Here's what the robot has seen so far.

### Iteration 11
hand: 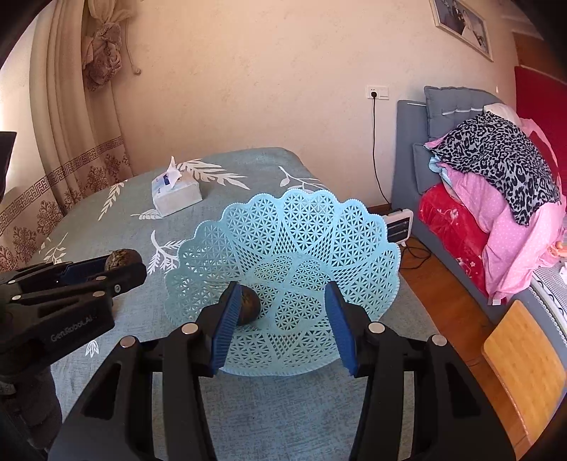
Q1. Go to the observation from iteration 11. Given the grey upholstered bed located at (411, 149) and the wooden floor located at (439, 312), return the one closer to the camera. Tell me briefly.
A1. The wooden floor.


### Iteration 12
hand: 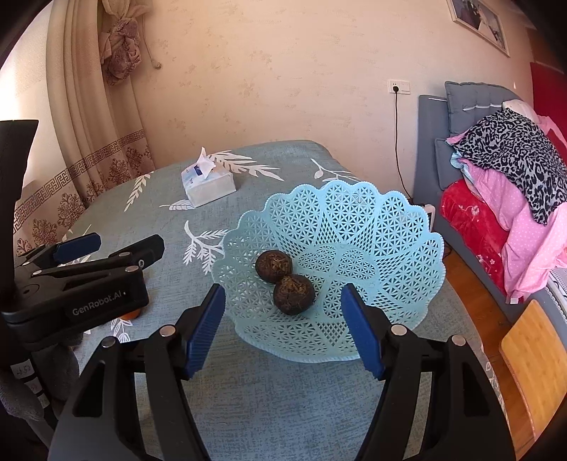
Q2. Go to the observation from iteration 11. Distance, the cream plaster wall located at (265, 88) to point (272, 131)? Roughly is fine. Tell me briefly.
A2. Somewhere around 25 cm.

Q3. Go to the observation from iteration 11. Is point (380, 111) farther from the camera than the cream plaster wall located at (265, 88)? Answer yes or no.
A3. Yes


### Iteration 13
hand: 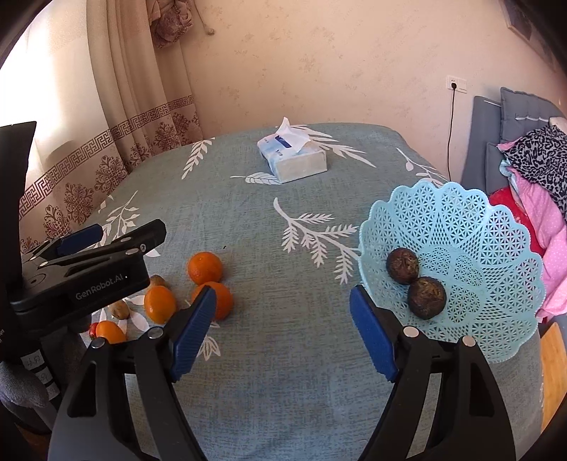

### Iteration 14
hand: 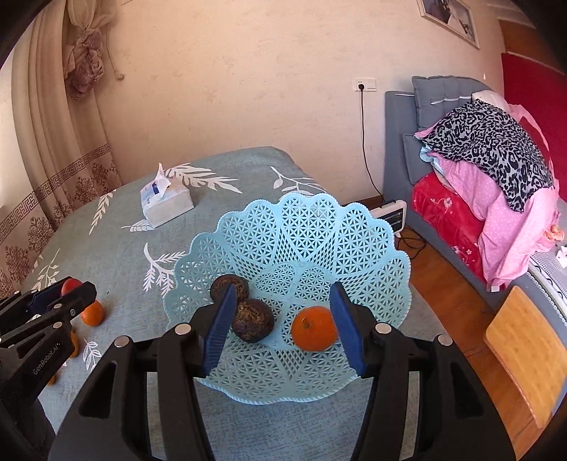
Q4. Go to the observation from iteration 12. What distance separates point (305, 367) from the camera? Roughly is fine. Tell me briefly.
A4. 16 cm or so.

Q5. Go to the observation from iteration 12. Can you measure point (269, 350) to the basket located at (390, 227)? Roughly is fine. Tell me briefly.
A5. Looks like 18 cm.


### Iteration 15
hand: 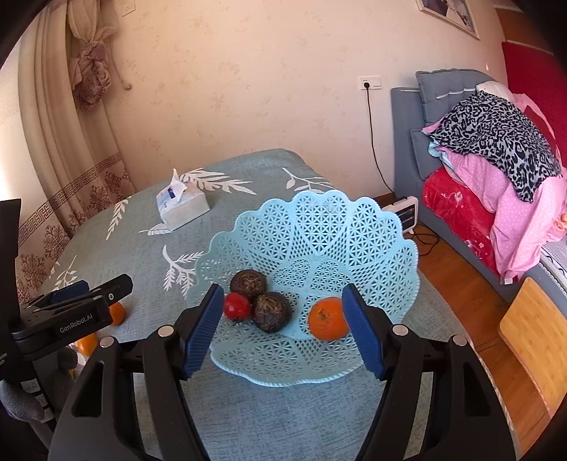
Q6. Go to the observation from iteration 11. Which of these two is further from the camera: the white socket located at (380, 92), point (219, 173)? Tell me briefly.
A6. Farther: the white socket located at (380, 92)

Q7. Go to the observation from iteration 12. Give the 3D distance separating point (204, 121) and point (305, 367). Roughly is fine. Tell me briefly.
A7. Close to 120 cm.


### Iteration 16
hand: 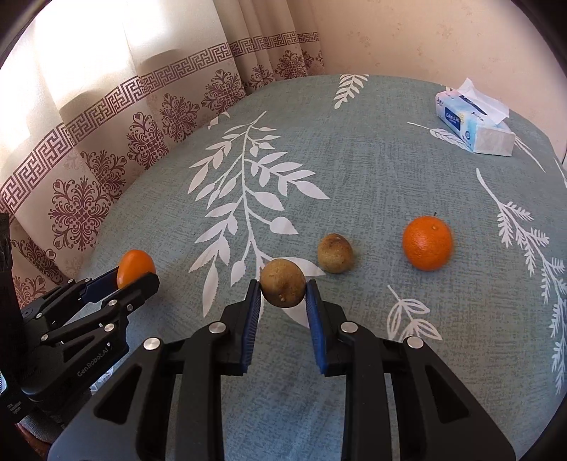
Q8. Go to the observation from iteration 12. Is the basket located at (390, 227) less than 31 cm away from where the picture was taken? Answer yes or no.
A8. Yes

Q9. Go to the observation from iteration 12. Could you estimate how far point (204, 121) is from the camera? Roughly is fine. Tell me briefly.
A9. About 102 cm.

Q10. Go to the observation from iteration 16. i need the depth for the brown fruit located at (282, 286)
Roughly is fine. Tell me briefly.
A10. 11 cm or so.

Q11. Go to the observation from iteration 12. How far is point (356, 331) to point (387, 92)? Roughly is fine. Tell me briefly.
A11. Best guess: 143 cm.

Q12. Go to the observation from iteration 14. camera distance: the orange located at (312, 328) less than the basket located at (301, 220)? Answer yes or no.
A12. Yes

